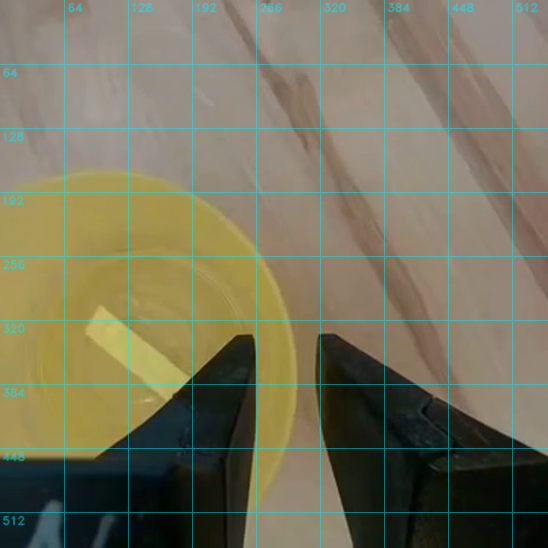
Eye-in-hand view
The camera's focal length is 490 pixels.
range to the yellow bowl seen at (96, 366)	7 in.
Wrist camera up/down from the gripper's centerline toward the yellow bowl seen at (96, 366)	Down.
